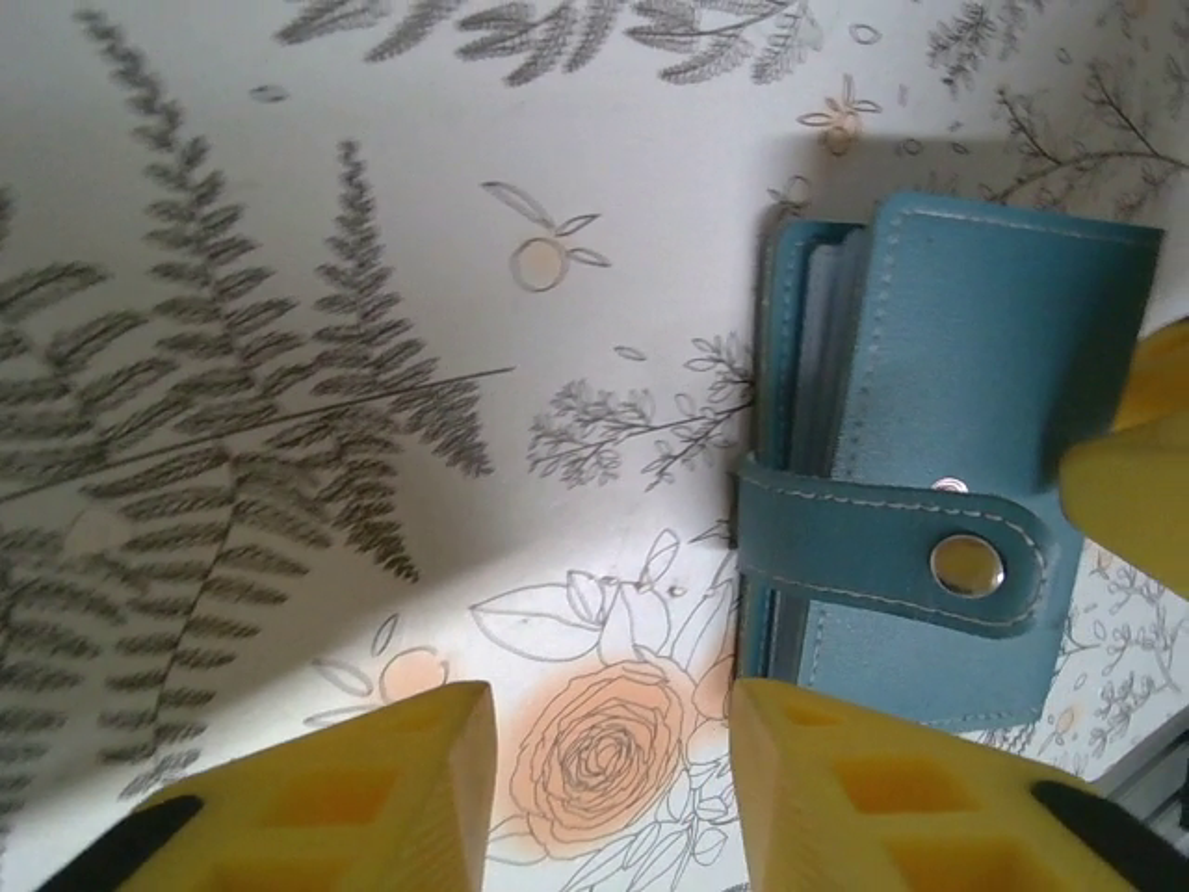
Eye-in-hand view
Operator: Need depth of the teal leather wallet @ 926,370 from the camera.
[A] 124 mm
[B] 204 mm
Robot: A
